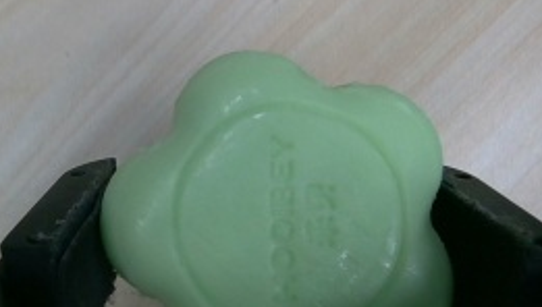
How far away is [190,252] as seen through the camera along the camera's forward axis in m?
0.072

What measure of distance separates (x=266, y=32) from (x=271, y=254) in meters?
0.095

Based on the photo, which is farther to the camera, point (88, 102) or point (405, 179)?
point (88, 102)

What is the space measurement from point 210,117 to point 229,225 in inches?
0.70

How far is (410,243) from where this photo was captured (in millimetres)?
79

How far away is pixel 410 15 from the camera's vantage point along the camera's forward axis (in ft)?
0.511

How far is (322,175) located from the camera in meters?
0.074

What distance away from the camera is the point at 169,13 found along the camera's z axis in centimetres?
14.7

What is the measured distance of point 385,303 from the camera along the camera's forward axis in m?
0.077

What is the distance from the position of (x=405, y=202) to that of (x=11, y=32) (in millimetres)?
134

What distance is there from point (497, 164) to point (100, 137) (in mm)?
129

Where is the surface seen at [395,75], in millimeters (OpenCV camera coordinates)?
(40, -25, 153)

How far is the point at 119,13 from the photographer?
0.145 metres

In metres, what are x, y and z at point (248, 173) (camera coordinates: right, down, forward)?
(-0.004, 0.003, 0.072)

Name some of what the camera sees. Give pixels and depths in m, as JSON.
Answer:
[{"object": "green soap", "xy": [279, 225], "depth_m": 0.073}]

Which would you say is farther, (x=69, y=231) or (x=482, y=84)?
(x=482, y=84)

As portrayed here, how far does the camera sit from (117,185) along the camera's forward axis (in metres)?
0.074
